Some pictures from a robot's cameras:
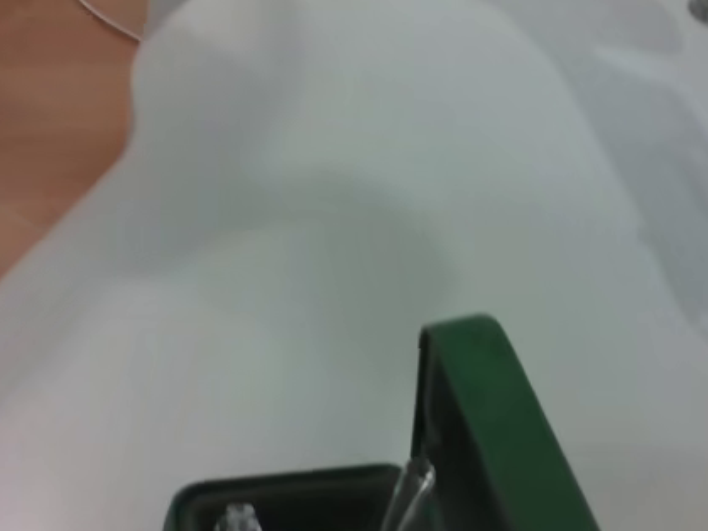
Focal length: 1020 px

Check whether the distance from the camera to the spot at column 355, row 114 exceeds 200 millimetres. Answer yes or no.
yes
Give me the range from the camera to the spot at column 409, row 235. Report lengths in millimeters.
roughly 370 millimetres
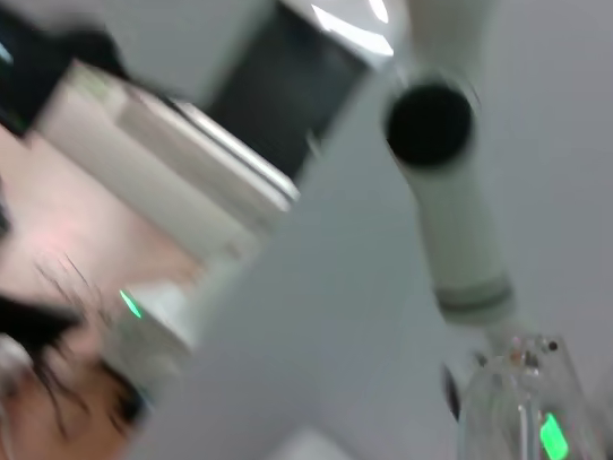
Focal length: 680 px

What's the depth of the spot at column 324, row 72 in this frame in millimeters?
roughly 3815 millimetres
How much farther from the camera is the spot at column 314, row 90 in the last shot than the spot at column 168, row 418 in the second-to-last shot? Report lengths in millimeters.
3547 millimetres
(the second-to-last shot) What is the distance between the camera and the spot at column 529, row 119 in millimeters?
roughly 443 millimetres
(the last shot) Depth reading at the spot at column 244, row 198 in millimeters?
roughly 4024 millimetres
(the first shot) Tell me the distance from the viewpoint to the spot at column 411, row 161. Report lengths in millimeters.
roughly 400 millimetres
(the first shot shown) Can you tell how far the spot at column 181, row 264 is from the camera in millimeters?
roughly 328 millimetres
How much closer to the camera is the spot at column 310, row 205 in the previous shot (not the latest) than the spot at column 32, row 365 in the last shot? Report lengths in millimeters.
1564 millimetres
